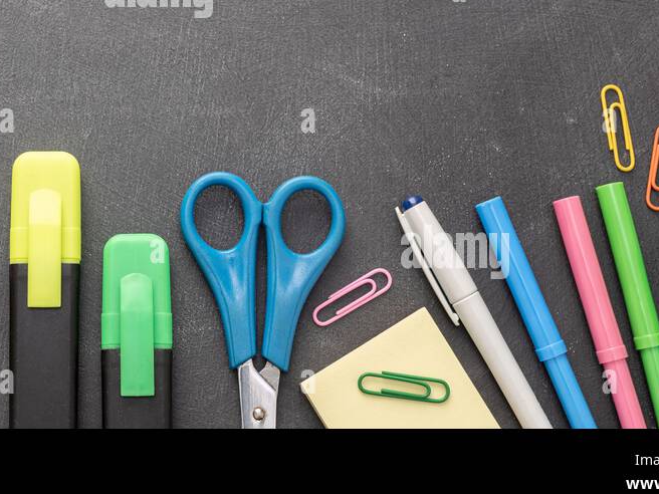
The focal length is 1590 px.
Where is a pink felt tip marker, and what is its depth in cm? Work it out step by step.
Pixel: (598, 310)
Edges: (564, 198), (634, 426)
Apparent size = √((634 − 564)² + (426 − 198)²) = 239 px
Real size ≈ 9.4 cm
Depth = focal length × real size / apparent size = 1590 × 9.4 / 239 = 62.5 cm
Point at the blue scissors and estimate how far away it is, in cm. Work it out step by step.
Pixel: (241, 282)
Edges: (244, 180), (259, 426)
Apparent size = √((259 − 244)² + (426 − 180)²) = 246 px
Real size ≈ 9.6 cm
Depth = focal length × real size / apparent size = 1590 × 9.6 / 246 = 62.0 cm
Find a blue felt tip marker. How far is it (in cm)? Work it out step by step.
Pixel: (533, 310)
Edges: (489, 201), (584, 426)
Apparent size = √((584 − 489)² + (426 − 201)²) = 244 px
Real size ≈ 9.6 cm
Depth = focal length × real size / apparent size = 1590 × 9.6 / 244 = 62.6 cm
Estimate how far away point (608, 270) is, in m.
0.635
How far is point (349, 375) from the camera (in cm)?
62.5
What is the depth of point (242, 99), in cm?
64.2
